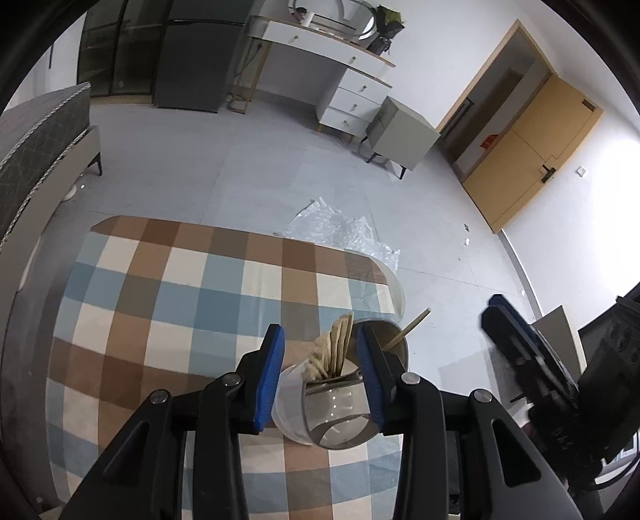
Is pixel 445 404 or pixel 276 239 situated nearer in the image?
pixel 445 404

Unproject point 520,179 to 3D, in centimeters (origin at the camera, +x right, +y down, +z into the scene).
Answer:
(207.3, -96.3, 177.7)

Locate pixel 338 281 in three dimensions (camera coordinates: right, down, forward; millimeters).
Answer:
(35, 16, 442)

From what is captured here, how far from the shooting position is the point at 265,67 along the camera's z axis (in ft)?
4.609

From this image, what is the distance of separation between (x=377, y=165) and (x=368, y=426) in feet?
5.779

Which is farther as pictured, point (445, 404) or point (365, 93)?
point (365, 93)

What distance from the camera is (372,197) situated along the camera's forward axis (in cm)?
135.5

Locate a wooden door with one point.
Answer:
[532,148]

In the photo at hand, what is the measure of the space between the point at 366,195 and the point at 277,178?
20.29 inches

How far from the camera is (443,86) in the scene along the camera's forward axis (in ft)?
4.908

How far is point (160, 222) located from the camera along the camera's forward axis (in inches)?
13.94

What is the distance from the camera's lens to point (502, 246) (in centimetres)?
208.4

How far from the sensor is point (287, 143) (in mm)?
1338

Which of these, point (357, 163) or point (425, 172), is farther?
point (425, 172)

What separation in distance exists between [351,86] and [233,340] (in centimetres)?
163.0

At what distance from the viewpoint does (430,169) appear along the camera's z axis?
220.5cm

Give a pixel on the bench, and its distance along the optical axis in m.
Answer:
[179,288], 0.316 m

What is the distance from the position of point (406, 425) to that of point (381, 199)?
1.451 meters

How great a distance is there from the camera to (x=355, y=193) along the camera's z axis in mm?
1301
